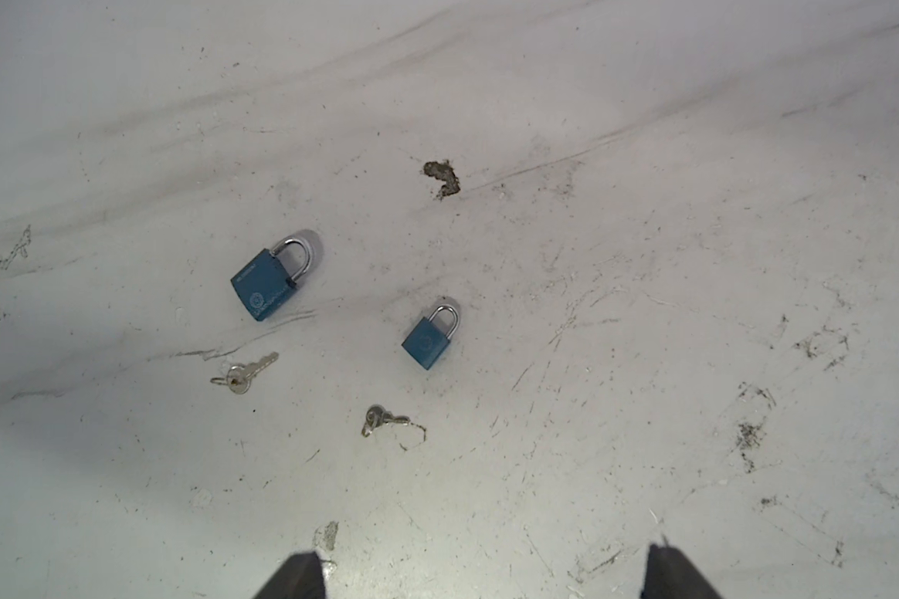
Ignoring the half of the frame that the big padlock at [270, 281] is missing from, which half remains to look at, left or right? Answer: Left
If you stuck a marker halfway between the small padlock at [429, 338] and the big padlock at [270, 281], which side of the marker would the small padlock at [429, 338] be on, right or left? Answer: Right
